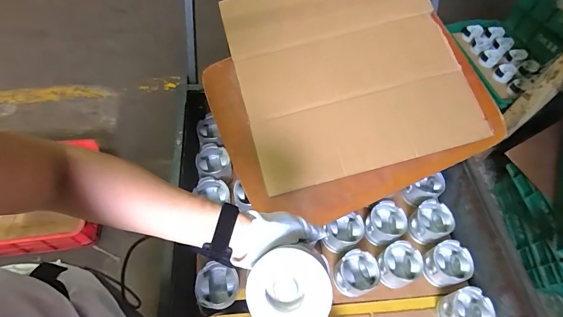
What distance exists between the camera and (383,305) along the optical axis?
0.771m

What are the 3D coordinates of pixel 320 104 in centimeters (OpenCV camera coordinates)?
(9.9, -13.7, 83.6)

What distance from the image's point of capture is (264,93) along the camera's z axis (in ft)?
2.750

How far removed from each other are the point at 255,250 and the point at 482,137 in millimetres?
679

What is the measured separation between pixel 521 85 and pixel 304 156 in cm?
113.5

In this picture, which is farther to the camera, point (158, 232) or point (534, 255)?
point (534, 255)

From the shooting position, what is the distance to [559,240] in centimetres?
107.1

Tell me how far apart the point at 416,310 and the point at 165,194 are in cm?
67.9

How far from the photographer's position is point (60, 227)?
1267mm

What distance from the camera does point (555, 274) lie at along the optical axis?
117.7 cm

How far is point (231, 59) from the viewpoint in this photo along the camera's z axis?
2.828 feet

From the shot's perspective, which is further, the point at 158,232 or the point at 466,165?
the point at 466,165

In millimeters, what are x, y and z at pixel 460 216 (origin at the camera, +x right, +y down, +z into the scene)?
(469, 153, 856)

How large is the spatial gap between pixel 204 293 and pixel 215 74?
1.734ft

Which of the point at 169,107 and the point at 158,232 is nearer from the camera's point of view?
the point at 158,232

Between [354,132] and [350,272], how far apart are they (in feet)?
1.097

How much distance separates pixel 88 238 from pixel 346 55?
43.15 inches

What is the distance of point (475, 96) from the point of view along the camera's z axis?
845 mm

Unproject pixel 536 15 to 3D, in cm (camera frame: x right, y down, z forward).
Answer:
(115.0, -64.3, 147.1)

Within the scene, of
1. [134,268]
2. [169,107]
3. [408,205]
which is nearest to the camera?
[408,205]

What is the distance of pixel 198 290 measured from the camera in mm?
701

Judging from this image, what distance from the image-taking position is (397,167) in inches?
31.49

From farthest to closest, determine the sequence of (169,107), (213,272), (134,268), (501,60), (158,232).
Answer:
(169,107)
(501,60)
(134,268)
(213,272)
(158,232)
